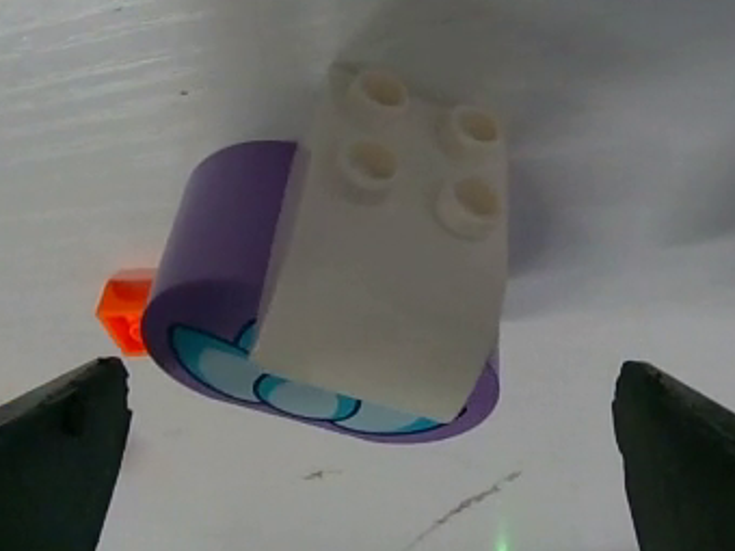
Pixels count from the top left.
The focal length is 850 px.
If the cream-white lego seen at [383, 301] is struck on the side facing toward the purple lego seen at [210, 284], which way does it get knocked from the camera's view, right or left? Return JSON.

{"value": "right"}

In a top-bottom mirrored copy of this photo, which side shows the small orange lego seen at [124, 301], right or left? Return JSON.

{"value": "left"}

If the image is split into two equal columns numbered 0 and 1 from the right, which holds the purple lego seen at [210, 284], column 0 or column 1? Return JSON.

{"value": "column 1"}

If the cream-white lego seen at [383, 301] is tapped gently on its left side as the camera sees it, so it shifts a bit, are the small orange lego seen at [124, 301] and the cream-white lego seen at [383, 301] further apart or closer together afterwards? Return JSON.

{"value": "further apart"}

